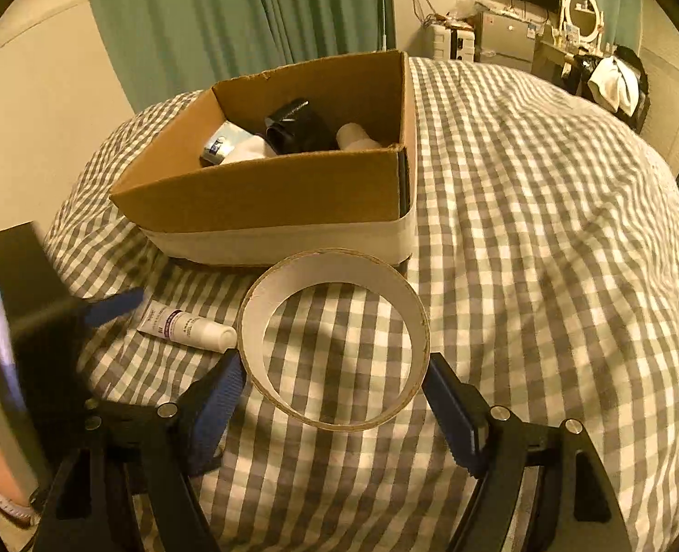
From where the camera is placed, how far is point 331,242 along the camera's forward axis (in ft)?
0.58

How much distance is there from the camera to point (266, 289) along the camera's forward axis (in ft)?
0.41

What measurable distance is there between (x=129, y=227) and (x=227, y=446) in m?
0.28

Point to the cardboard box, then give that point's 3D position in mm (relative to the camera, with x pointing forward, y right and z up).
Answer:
[266,199], at (150, -41, 43)

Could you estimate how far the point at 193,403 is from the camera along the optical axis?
0.07 meters

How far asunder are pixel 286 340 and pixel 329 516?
0.13 m

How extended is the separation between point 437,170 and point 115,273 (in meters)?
0.35

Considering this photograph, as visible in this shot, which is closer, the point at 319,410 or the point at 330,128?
the point at 319,410

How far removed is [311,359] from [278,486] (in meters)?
0.09

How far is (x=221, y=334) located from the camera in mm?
183

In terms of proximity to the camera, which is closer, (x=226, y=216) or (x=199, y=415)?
(x=199, y=415)

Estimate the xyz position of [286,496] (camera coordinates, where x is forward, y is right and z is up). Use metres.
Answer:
(0.139, -0.033, -0.144)

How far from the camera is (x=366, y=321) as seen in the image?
18.9 centimetres

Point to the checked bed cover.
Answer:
(541, 245)

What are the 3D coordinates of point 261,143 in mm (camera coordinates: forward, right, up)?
(260, -80, 138)

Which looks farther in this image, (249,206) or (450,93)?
(450,93)

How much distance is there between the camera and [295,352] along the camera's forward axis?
0.18m

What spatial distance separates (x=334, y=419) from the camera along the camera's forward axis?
162 millimetres

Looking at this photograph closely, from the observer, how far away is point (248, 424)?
0.536ft
